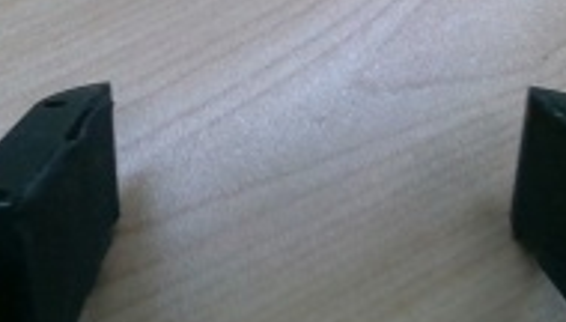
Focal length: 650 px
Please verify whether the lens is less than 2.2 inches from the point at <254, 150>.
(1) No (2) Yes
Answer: (1) No
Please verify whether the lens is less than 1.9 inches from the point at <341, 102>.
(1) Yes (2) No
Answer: (2) No
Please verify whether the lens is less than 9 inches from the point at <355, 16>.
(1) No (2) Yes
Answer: (2) Yes
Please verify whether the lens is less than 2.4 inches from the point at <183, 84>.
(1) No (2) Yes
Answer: (1) No
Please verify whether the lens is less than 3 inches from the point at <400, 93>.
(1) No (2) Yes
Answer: (1) No
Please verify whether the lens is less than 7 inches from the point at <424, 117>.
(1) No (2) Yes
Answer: (2) Yes
